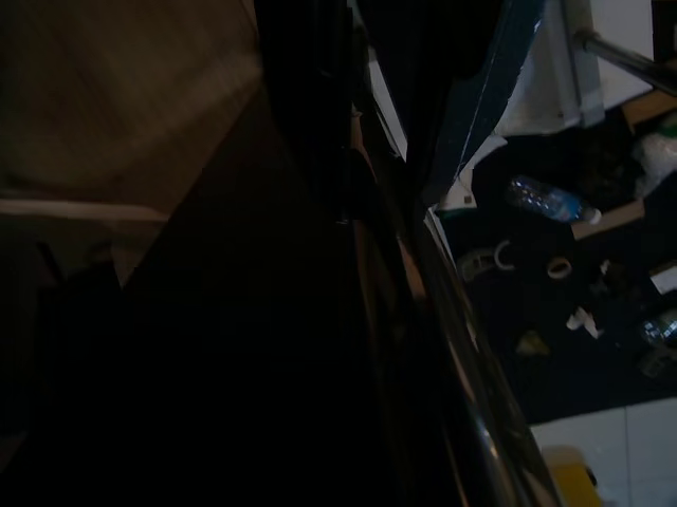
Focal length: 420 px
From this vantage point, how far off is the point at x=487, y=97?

Depth: 0.072 meters.

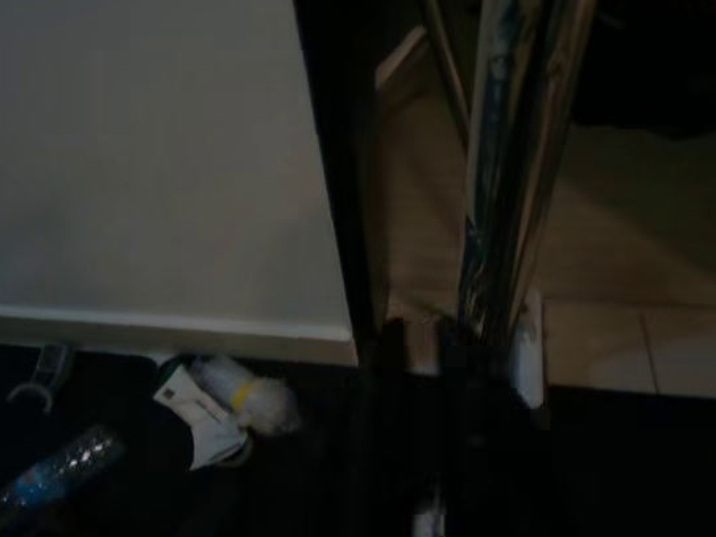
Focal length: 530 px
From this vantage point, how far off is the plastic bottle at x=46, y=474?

Depth: 0.681 meters.

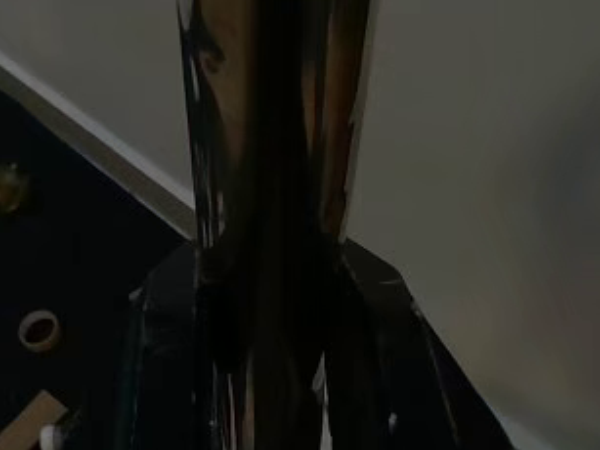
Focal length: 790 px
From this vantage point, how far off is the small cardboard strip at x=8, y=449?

Depth: 0.787 meters.

